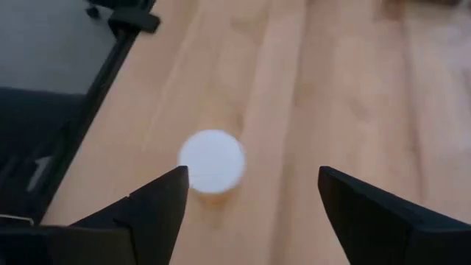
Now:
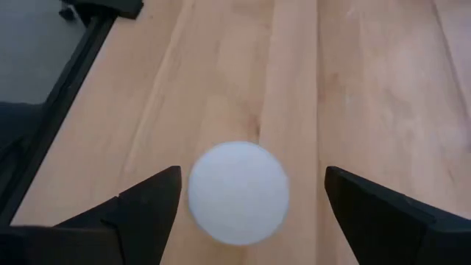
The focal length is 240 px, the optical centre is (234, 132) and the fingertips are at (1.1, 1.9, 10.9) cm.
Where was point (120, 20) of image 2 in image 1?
[141, 34]
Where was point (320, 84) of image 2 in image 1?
[296, 90]
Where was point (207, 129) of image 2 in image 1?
[202, 123]
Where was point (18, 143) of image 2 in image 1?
[66, 127]
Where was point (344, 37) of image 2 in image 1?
[322, 52]
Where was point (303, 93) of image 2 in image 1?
[281, 97]
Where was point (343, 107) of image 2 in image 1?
[313, 109]
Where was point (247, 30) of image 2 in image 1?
[242, 45]
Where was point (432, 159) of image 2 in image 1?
[381, 152]
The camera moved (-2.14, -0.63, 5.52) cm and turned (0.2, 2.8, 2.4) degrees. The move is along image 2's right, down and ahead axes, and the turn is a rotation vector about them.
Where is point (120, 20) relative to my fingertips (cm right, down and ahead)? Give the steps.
Match in image 1: (141, 34)
Lens distortion: small
Corrected for the turn = (141, 34) rotated by (-0.2, -2.8, -2.4) degrees = (123, 37)
Disparity in y = 37 - 20 = 17 px
Pixels from centre = 37 - 132 = -95 px
Depth = (focal length · move down - pixels from centre · move ahead) / disparity = (240 · (-0.63) - (-95) · 5.52) / 17 = (-151.2 - (-524.4)) / 17 = 373.2 / 17 = 22.0 cm
Right of the camera = (x - centre x) · depth / focal length = (120 - 234) · 22.0 / 240 = -10.4 cm
Down from the camera = (y - centre y) · depth / focal length = (20 - 132) · 22.0 / 240 = -10.3 cm
Offset = (right, down, depth) - fingertips = (-10.4, -10.3, 22.0) - (1.1, 1.9, 10.9) = (-11.5, -12.2, 11.1) cm
Between the fingers? no
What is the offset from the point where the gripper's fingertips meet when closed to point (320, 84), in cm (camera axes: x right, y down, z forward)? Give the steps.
Match in image 1: (296, 90)
Lens distortion: small
Corrected for the turn = (296, 90) rotated by (-0.2, -2.8, -2.4) degrees = (282, 89)
Disparity in x = 282 - 320 = -38 px
Pixels from centre = 282 - 234 = 48 px
Depth = (focal length · move right - pixels from centre · move ahead) / disparity = (240 · (-2.14) - 48 · 5.52) / (-38) = (-513.6 - 264.96) / (-38) = -778.56 / (-38) = 20.5 cm
Right of the camera = (x - centre x) · depth / focal length = (320 - 234) · 20.5 / 240 = 7.3 cm
Down from the camera = (y - centre y) · depth / focal length = (84 - 132) · 20.5 / 240 = -4.1 cm
Offset = (right, down, depth) - fingertips = (7.3, -4.1, 20.5) - (1.1, 1.9, 10.9) = (6.2, -6.0, 9.6) cm
Between the fingers? no
